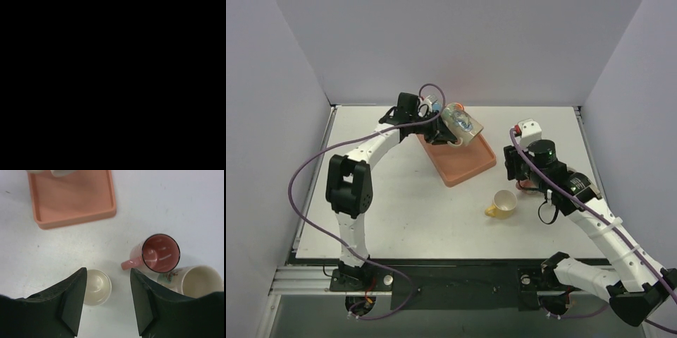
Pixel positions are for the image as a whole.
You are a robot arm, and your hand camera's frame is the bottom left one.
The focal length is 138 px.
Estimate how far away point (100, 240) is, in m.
0.40
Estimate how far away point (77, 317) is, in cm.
11.0
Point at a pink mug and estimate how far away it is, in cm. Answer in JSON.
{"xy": [159, 254], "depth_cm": 38.9}
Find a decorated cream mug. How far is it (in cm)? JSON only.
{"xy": [199, 282], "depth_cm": 33.1}
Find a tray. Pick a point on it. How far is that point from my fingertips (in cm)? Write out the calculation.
Where the fingertips would meet: pixel (108, 270), depth ≈ 14.9 cm
Tray: pixel (71, 201), depth ≈ 39.7 cm
Forward = object depth - fingertip depth = 39.7 - 14.9 = 24.8 cm
Right of the fingertips ≈ -11.1 cm
Down from the fingertips ≈ -16.9 cm
Total distance = sqrt(forward^2 + right^2 + down^2) = sqrt(24.8^2 + (-11.1)^2 + (-16.9)^2) = 32.0 cm
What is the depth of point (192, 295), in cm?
34.2
